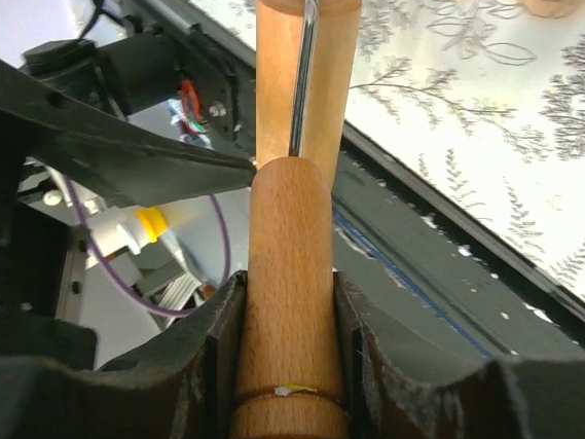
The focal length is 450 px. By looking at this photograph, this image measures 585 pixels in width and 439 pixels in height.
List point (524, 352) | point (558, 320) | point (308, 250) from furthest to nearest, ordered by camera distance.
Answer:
point (524, 352), point (558, 320), point (308, 250)

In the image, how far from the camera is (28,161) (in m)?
0.18

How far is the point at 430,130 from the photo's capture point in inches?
9.11

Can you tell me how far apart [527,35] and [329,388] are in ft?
0.50

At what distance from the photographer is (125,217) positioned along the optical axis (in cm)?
82.1

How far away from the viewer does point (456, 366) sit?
72mm

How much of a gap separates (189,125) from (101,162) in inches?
12.54

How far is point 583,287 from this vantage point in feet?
0.67

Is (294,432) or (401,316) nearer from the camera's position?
(294,432)

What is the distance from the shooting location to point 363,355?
0.08m

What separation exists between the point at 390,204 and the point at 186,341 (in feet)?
0.72

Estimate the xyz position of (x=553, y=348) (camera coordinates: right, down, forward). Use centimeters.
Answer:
(14.0, 6.9, 23.5)

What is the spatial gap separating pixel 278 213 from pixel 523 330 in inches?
7.19

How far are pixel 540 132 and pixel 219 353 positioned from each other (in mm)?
168

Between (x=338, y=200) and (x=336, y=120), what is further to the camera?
(x=338, y=200)

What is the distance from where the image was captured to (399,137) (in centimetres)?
25.1

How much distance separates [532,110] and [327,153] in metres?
0.09

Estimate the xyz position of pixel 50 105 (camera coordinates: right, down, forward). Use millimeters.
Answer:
(-90, -43, 166)

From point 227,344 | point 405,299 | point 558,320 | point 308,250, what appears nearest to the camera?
point 227,344

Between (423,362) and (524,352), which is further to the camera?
(524,352)

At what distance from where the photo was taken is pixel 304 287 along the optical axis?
12.1 cm

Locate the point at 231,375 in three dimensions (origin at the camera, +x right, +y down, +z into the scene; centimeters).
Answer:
(-1.4, 3.5, 10.0)

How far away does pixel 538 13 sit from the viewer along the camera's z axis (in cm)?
16.4
